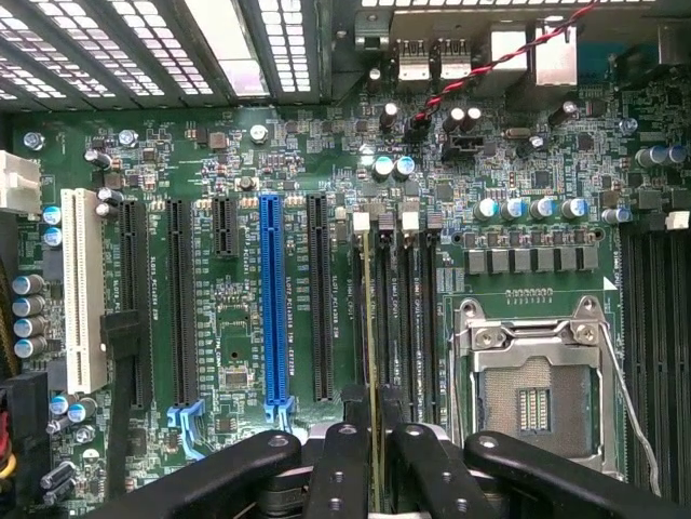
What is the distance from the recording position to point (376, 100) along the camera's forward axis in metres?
0.195

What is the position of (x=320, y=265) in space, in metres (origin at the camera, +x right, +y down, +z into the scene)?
(-0.011, 0.000, 0.191)

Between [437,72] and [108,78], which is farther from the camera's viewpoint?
[437,72]

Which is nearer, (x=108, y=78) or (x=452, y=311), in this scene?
(x=108, y=78)

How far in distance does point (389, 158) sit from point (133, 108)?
0.119m

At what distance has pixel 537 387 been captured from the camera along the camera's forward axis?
0.194 m

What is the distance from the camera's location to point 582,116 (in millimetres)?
198

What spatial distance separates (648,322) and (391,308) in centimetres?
12.2

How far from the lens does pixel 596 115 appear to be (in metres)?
0.198

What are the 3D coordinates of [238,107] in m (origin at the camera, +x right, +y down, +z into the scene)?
(-0.049, -0.072, 0.194)

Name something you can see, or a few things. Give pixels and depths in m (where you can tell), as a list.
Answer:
- ram (370, 327)
- metal-framed processor socket (534, 388): 0.194 m

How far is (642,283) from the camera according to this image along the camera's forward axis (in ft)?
0.646

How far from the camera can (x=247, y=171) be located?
0.194 m

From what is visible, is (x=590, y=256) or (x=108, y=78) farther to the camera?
(x=590, y=256)

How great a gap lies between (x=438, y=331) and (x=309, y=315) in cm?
6.0

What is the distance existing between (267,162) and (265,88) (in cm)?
3.2

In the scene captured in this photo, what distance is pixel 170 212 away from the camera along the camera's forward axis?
18.5 cm

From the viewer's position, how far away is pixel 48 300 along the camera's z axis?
7.49 inches
